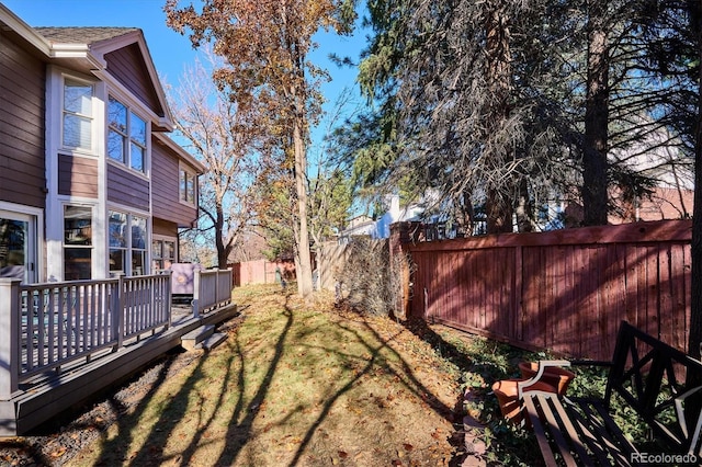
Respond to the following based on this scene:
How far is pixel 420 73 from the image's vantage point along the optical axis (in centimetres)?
828

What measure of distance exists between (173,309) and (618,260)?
336 inches

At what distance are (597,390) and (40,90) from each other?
30.9 feet

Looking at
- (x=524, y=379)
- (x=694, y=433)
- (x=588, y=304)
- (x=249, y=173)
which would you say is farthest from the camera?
(x=249, y=173)

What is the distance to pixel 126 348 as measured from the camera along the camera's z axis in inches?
204

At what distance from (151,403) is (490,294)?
4.99 meters

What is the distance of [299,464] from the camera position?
10.9 ft

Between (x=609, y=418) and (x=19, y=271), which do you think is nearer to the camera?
(x=609, y=418)

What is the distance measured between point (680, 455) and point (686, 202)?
19.7m

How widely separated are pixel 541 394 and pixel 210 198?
21.6 meters

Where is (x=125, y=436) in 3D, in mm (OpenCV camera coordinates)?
(-2198, 1985, 3879)

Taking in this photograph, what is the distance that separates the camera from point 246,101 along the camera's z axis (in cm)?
1143

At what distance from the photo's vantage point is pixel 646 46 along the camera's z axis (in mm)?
6715

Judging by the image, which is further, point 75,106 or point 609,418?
point 75,106

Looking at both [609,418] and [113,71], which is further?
[113,71]

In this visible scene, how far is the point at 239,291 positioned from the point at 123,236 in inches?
390

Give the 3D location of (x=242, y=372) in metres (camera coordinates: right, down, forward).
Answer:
(-1.52, 1.95, 5.60)

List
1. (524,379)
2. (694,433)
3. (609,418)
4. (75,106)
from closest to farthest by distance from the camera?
1. (694,433)
2. (609,418)
3. (524,379)
4. (75,106)

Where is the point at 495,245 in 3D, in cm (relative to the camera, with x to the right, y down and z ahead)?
(228, 18, 628)

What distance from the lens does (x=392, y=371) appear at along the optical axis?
5.38m

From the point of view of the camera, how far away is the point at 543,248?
5.34 metres

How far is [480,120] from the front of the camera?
7012 millimetres

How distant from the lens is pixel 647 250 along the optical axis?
398cm
